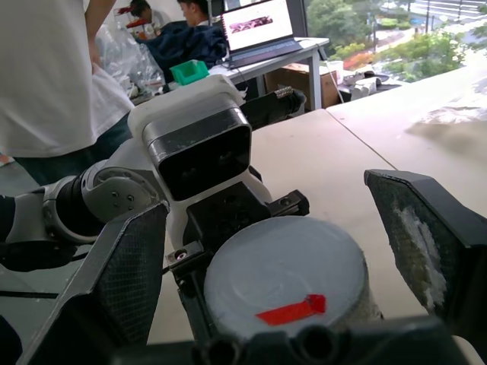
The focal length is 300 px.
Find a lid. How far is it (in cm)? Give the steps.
Pixel: (281, 286)
Edges: (205, 295), (364, 257)
Span in pixels = √((364 - 205)² + (295 - 257)²) = 163 px
Physical span ≈ 4.8 cm
Depth = focal length · physical span / span in pixels = 300 · 4.8 / 163 = 8.8 cm
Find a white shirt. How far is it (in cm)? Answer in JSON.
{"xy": [52, 75], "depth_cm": 80.2}
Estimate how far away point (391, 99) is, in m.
0.607
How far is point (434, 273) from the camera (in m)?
0.067
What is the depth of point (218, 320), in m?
0.076
